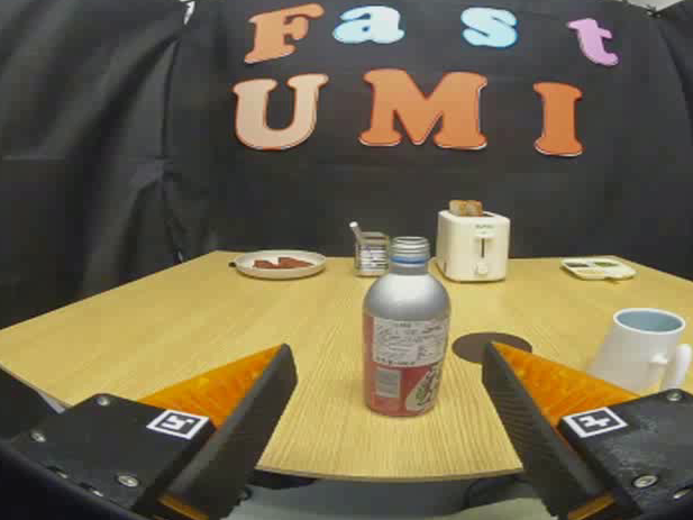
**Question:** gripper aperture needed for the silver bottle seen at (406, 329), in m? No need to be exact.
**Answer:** 0.06 meters

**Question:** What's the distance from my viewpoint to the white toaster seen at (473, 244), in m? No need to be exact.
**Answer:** 0.65 meters

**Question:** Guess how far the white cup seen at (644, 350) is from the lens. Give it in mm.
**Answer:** 223 millimeters

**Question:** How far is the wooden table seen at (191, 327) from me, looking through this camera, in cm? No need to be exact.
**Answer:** 42 centimeters

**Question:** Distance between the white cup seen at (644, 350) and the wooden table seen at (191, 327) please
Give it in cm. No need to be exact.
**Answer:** 50 centimeters

